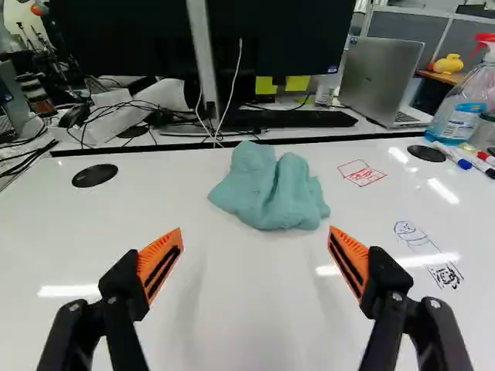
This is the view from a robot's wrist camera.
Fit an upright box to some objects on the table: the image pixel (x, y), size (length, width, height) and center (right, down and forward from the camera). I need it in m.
- teal cloth: [265, 192]; [0.208, 0.183, 0.046]; [0.049, -0.001, 0.347] m

